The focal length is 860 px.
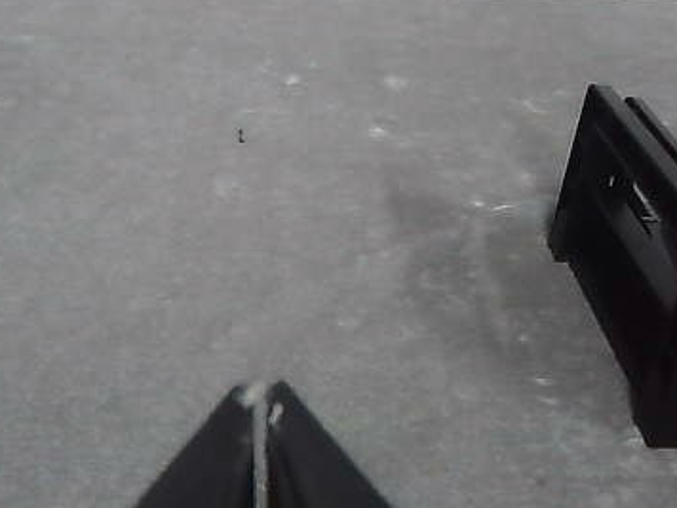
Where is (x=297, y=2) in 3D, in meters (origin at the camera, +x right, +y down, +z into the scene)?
(-0.031, -0.193, 0.654)

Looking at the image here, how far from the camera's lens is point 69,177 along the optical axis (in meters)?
0.41

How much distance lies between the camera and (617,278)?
1.112 feet

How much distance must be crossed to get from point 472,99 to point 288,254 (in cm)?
20.4

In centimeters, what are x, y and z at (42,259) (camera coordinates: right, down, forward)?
(-12.5, 0.3, 35.6)

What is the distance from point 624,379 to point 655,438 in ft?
0.10

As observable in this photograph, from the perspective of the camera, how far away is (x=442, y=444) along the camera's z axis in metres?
0.29

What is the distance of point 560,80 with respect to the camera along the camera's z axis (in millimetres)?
555

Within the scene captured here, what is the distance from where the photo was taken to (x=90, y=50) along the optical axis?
54.8cm

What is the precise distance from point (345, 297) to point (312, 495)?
10.24 inches

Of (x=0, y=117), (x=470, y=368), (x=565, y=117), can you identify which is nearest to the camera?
(x=470, y=368)

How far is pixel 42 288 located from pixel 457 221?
0.618ft

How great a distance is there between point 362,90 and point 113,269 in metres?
0.23

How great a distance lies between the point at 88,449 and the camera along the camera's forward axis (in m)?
0.27

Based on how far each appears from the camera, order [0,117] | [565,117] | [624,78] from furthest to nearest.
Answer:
1. [624,78]
2. [565,117]
3. [0,117]

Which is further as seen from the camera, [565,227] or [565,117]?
[565,117]

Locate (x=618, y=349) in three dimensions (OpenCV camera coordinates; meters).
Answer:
(0.103, 0.035, 0.335)

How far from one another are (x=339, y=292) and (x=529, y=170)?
5.95 inches

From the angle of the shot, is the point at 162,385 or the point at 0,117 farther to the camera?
the point at 0,117

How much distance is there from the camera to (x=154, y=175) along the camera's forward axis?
421 mm

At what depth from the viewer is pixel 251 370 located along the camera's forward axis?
1.023 feet

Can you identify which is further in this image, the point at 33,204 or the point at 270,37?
the point at 270,37

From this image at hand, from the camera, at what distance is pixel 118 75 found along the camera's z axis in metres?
0.52
